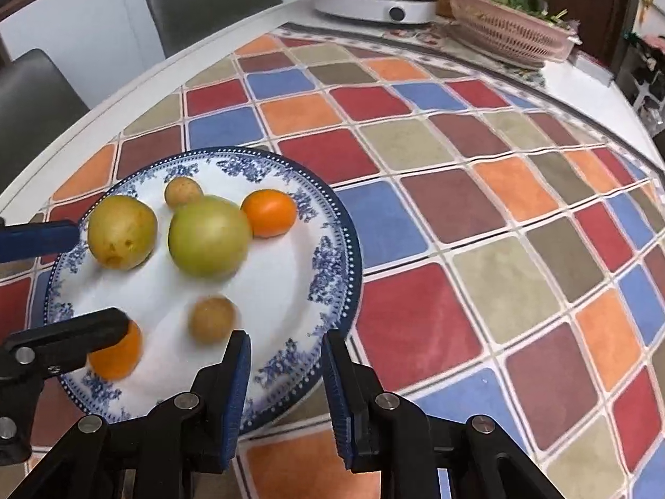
> Relative to the small brown round fruit at [211, 323], is the camera's pointing error a leftward one?
A) no
B) yes
A
> Which vertical rule-of-thirds line is the small brown round fruit at [211, 323] farther from: left or right?
A) right
B) left
A
> If fog creeps into the image from the bottom edge, which of the orange at [270, 211] or the small brown round fruit at [211, 323] is swallowed first?
A) the small brown round fruit
B) the orange
A
